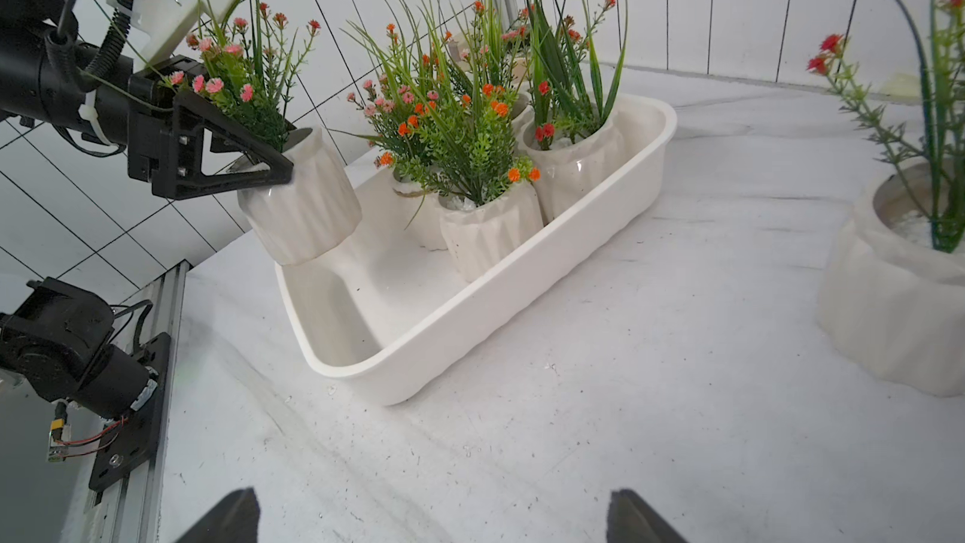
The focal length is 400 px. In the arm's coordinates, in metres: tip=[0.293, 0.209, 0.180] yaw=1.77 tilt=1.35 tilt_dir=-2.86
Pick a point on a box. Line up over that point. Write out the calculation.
Box: pixel (432, 352)
Where the gripper would land: below the picture
Offset right in the picture ≈ -0.041 m
Offset up in the picture ≈ 0.153 m
Picture right, in the arm's axes = (cos(yaw), sin(yaw)) = (cos(1.77), sin(1.77)) = (-0.198, 0.980)
Picture up, in the arm's axes = (-sin(yaw), cos(yaw)) = (-0.980, -0.198)
Move = offset right · picture right + offset up · picture up = -0.041 · (-0.198, 0.980) + 0.153 · (-0.980, -0.198) = (-0.142, -0.070) m
Goal = tip + move = (0.293, 0.209) + (-0.142, -0.070) = (0.151, 0.139) m
Length of the move = √((-0.142)² + (-0.070)²) = 0.158 m
Lined up already (within 0.02 m)? 0.158 ≥ 0.02, so no
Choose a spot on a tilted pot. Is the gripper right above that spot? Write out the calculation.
Tilted pot: pixel (301, 202)
Where the gripper would land: below the picture
Offset right in the picture ≈ -0.116 m
Offset up in the picture ≈ 0.236 m
Picture right, in the arm's axes = (cos(yaw), sin(yaw)) = (cos(1.77), sin(1.77)) = (-0.198, 0.980)
Picture up, in the arm's axes = (-sin(yaw), cos(yaw)) = (-0.980, -0.198)
Move = offset right · picture right + offset up · picture up = -0.116 · (-0.198, 0.980) + 0.236 · (-0.980, -0.198) = (-0.208, -0.160) m
Goal = tip + move = (0.293, 0.209) + (-0.208, -0.160) = (0.085, 0.049) m
Length of the move = √((-0.208)² + (-0.160)²) = 0.262 m
Lined up (within 0.02 m)? 0.262 ≥ 0.02, so no
